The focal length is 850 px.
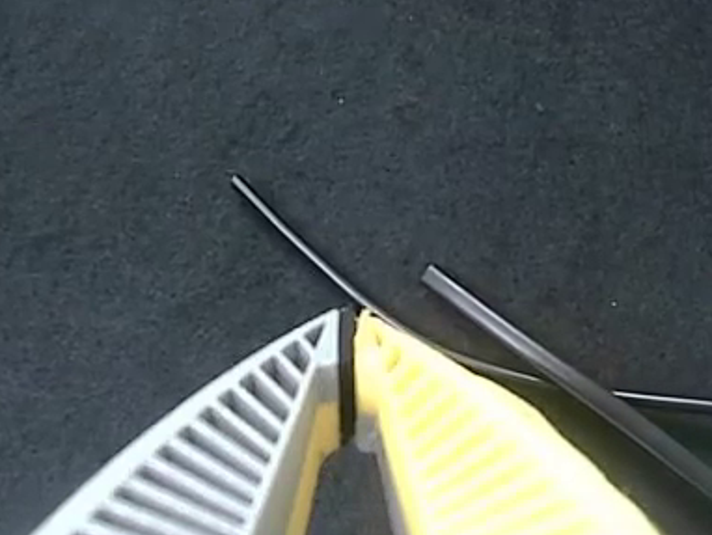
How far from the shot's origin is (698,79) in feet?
0.617

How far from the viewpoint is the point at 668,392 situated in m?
0.169

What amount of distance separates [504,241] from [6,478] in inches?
4.50

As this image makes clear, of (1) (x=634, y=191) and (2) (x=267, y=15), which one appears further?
(2) (x=267, y=15)

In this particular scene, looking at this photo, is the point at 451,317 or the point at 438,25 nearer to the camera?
the point at 451,317

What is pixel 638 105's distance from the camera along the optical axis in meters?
0.188

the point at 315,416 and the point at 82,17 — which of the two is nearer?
the point at 315,416

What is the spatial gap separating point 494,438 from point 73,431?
11.2 centimetres

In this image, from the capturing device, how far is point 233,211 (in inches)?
7.59

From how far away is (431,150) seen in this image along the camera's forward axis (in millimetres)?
191

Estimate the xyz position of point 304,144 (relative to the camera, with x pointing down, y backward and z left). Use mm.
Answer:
(-29, -196, 12)

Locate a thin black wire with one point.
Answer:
(299, 248)

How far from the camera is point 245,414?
109 millimetres

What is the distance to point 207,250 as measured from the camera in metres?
0.191

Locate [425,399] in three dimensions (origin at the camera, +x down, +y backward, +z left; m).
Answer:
(0.017, -0.111, -0.009)

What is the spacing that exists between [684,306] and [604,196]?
29 mm

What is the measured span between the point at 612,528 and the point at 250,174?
129mm

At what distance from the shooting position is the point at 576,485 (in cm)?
9.1
